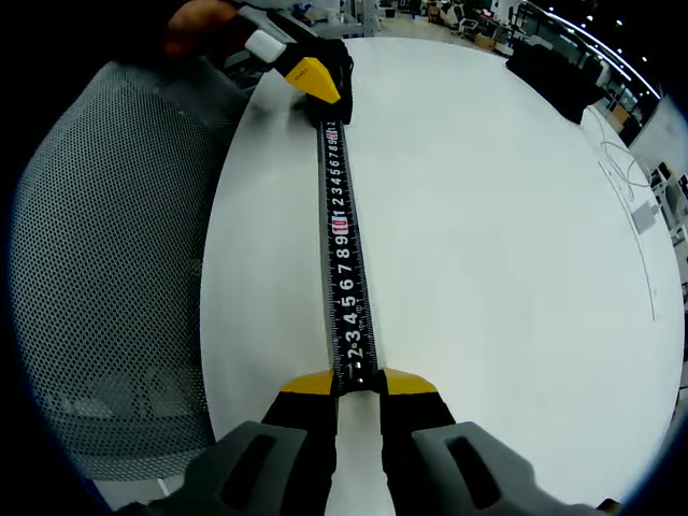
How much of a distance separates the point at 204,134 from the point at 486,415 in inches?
14.83

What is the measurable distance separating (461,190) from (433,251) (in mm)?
63

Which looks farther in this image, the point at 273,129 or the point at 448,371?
the point at 273,129

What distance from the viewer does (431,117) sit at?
7.91 inches

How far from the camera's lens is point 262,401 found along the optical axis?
0.395ft

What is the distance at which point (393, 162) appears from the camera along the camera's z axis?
0.582 ft

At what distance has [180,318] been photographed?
0.142 metres

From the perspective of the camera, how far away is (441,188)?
0.167 metres

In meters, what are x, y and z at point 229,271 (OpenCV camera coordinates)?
(-0.092, 0.005, 0.152)

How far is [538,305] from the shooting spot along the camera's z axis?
0.426 feet

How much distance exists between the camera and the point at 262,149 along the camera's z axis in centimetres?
19.4

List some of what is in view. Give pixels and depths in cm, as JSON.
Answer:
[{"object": "blade", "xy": [341, 246], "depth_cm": 13.9}]

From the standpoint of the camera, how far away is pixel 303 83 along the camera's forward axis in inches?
5.47

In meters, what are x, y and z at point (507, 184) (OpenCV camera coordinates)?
(0.144, -0.074, 0.167)

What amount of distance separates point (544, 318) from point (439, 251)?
10.4 centimetres

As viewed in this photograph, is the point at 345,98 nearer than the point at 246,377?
No

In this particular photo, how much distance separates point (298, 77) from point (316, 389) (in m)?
0.210

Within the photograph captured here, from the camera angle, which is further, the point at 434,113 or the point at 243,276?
the point at 434,113
